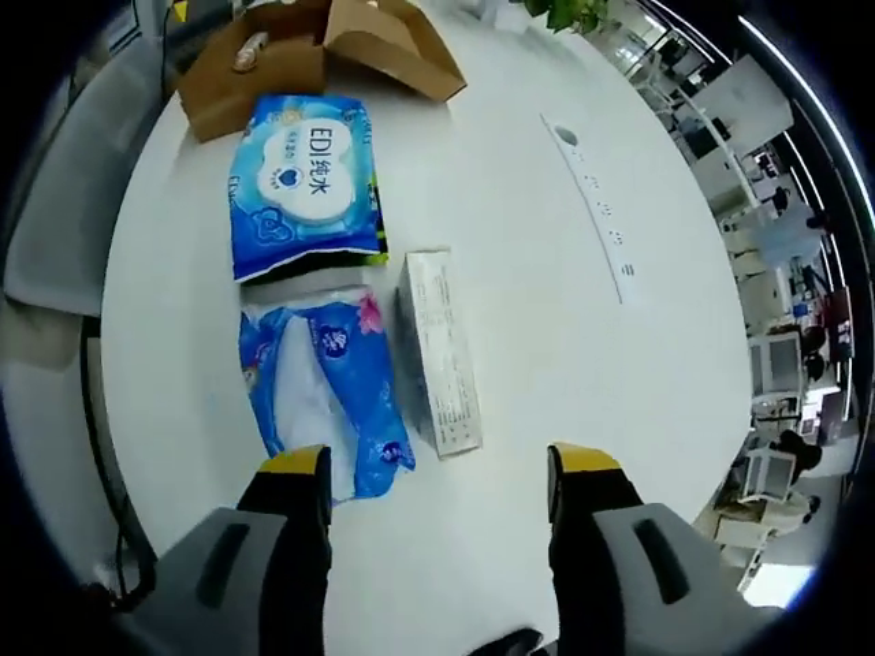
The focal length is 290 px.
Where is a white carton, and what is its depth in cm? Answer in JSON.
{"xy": [429, 317], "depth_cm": 15.7}
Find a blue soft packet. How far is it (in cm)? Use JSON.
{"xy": [302, 181], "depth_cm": 17.0}
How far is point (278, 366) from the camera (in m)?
0.136
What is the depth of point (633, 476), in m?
0.248
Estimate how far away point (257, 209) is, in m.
0.155
